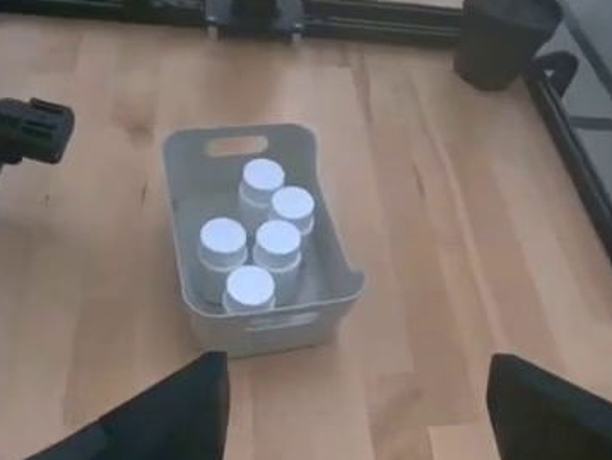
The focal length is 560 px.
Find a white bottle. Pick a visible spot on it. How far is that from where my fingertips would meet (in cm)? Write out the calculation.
Where the fingertips would meet: at (360, 389), depth ≈ 10.9 cm
White bottle: at (224, 238), depth ≈ 44.2 cm
Ahead = object depth - fingertip depth = 44.2 - 10.9 = 33.3 cm
Right of the fingertips ≈ -7.6 cm
Down from the fingertips ≈ -6.3 cm
Straight-line distance = √(ahead² + right² + down²) = √(33.3² + (-7.6)² + (-6.3)²) = 34.7 cm
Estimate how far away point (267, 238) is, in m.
0.44
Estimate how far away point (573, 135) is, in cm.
67.5
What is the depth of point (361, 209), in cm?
57.3
